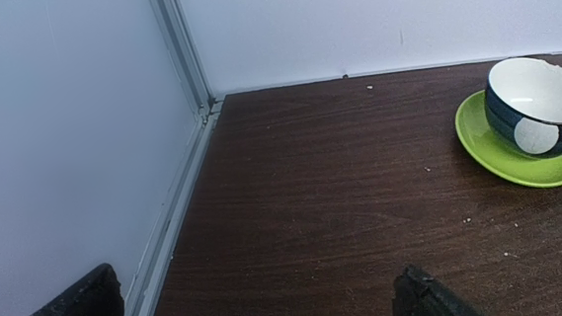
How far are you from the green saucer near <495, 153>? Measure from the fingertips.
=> 10.9 in
